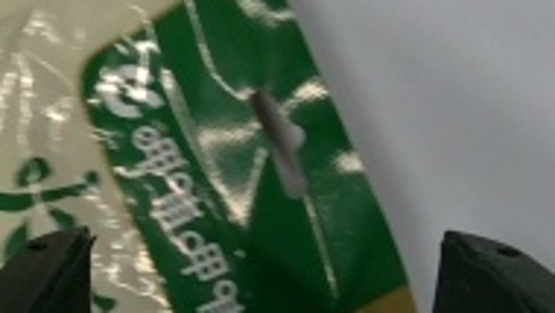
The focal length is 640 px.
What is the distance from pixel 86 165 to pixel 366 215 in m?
0.060

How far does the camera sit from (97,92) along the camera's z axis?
0.138 meters

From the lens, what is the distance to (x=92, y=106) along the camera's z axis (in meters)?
0.137

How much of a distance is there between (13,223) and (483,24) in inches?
4.43

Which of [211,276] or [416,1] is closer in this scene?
[211,276]

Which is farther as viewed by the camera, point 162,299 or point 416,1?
point 416,1

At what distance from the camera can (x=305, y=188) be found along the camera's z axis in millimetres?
129

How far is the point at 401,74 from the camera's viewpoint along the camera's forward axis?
0.149 m

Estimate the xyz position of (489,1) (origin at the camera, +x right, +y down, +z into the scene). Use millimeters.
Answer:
(47, -34, 153)

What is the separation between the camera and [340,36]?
0.151m

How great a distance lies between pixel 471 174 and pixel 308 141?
39mm

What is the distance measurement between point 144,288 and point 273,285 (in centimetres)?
2.7

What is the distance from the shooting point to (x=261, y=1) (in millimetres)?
135

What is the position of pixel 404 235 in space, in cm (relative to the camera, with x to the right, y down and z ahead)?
(2.7, 1.7, 14.0)

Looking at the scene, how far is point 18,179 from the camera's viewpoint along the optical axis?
0.132 m

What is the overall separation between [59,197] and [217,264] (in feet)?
0.121

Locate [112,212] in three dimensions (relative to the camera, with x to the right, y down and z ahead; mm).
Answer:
(-35, 12, 133)

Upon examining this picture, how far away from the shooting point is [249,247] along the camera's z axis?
0.427 feet

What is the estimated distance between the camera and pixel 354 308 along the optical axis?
0.125 metres

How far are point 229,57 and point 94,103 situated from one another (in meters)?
0.031
